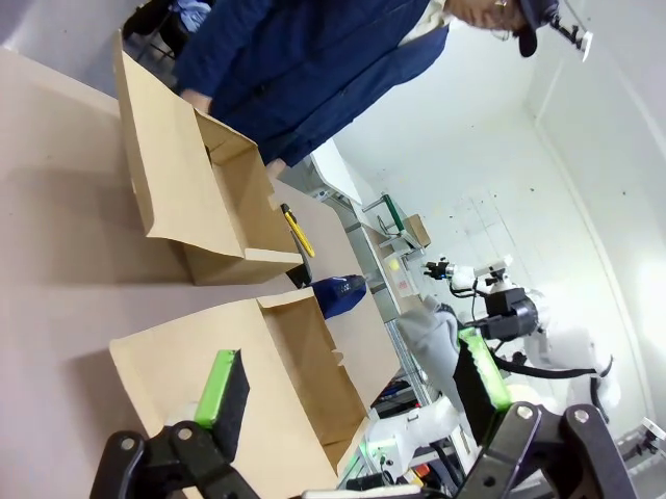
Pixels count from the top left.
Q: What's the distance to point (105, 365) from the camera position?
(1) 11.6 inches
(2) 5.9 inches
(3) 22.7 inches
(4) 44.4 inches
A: (1) 11.6 inches
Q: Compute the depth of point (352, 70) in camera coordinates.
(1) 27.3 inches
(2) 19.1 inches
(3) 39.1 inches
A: (1) 27.3 inches
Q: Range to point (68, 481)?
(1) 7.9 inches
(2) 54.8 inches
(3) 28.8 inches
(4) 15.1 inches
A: (1) 7.9 inches
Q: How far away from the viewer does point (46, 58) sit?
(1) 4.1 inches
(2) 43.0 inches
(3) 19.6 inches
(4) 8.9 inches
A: (2) 43.0 inches
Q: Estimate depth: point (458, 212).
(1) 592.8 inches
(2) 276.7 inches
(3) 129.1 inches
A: (3) 129.1 inches
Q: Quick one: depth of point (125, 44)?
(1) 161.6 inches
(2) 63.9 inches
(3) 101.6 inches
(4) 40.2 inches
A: (2) 63.9 inches
